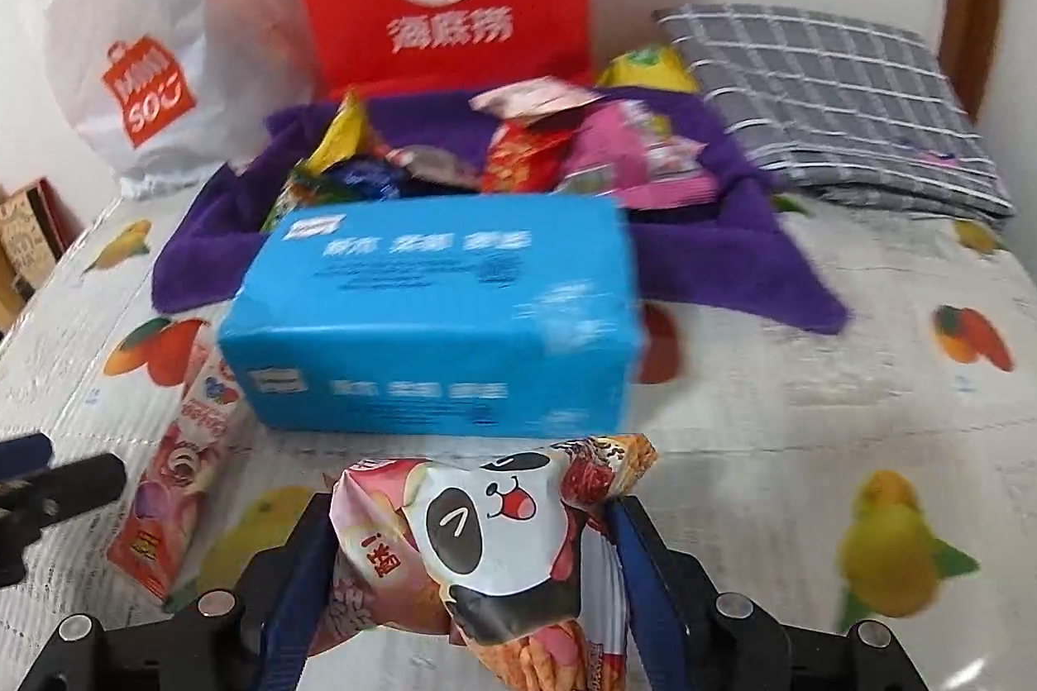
To push the pink snack packet at pixel x=150, y=544 away from the blue tissue pack at pixel x=445, y=313, which side of the pink snack packet at pixel x=150, y=544 does my hand go on, left or right, from the camera's view? Format: JSON
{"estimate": "right"}
Suppose the picture is rotated 270 degrees clockwise. Is the pink snack packet at pixel x=150, y=544 then in the top or bottom half? Format: JSON
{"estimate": "bottom"}
Told to pick the object farther left in the photo, which should the robot choose: the yellow packet at pixel x=652, y=67 or the blue tissue pack at pixel x=445, y=313? Format: JSON
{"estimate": "the blue tissue pack"}
In pixel coordinates with the origin at the top-left and y increasing downward, which has the smaller y value: the blue tissue pack at pixel x=445, y=313 or the yellow packet at pixel x=652, y=67? Format: JSON
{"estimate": "the yellow packet"}
Assuming grippers parked at each side edge of the image and the closer one picks things up, will the left gripper pick up the grey checked cloth at pixel x=844, y=107? Format: JSON
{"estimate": "no"}
If the picture were mirrored top-to-bottom, would the yellow packet at pixel x=652, y=67 then sit nearer the top edge than the pink snack packet at pixel x=150, y=544? Format: JSON
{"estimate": "no"}
